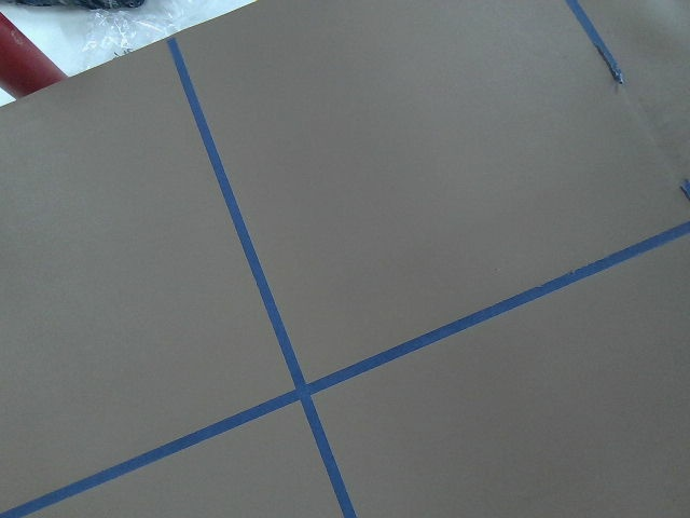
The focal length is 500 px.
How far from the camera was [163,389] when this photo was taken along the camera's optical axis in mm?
453

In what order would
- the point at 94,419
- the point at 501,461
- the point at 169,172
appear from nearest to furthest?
the point at 501,461 < the point at 94,419 < the point at 169,172

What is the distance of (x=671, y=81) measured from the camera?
48.8 cm

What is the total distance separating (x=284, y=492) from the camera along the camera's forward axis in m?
0.428

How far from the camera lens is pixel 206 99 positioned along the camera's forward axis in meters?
0.514

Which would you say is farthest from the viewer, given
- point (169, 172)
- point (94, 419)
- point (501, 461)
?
point (169, 172)

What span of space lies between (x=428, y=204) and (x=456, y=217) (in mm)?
29

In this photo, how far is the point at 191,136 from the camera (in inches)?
19.93

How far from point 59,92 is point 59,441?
1.156 feet

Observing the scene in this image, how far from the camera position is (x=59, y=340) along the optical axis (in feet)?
1.537

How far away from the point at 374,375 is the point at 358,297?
7.1 cm

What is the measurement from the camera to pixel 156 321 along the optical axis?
467mm

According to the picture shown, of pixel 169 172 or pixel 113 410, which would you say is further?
pixel 169 172

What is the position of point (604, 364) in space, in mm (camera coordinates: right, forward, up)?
(225, 435, -89)

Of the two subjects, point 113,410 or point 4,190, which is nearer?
point 113,410

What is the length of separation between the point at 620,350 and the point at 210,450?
368mm

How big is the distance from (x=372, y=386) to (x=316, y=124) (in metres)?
0.259

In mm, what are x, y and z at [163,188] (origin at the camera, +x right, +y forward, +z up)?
(-180, 496, 73)

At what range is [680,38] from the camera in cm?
49.7

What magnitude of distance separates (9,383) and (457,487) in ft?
1.361

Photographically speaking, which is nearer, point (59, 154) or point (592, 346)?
point (592, 346)

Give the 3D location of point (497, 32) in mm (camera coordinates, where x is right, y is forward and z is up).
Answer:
(155, 511, 233)

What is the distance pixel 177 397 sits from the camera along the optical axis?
1.478ft
